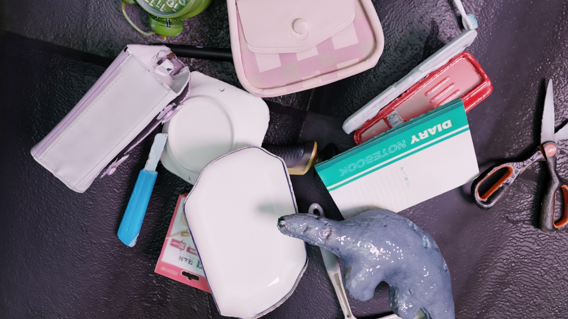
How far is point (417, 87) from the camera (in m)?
0.503
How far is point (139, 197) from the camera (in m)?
0.623
